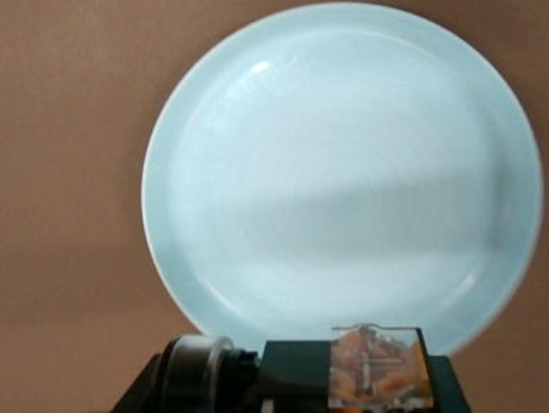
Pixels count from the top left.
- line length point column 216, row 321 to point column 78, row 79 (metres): 0.133
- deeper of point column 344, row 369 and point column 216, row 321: point column 216, row 321
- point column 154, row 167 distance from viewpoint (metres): 0.256
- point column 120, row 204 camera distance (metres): 0.282
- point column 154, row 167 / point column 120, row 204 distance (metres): 0.038
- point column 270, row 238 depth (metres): 0.274
